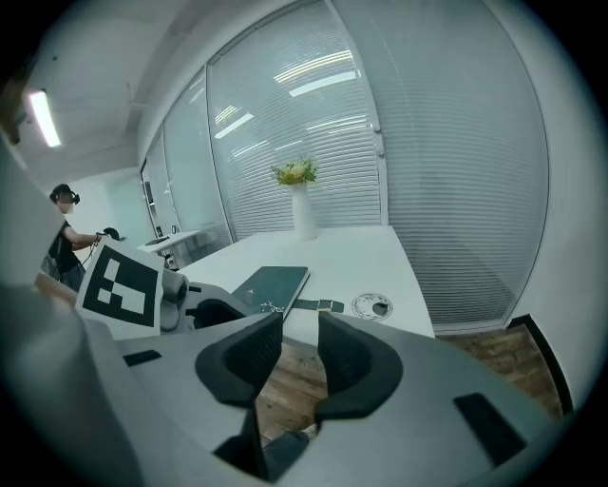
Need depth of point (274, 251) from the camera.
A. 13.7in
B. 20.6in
B.
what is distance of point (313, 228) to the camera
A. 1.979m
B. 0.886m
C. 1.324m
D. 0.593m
D.
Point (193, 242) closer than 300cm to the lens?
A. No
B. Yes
B.
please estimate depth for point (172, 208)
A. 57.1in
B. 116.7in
A.
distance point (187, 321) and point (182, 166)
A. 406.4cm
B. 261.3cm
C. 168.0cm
C.
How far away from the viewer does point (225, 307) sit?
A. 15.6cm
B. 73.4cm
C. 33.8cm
A.
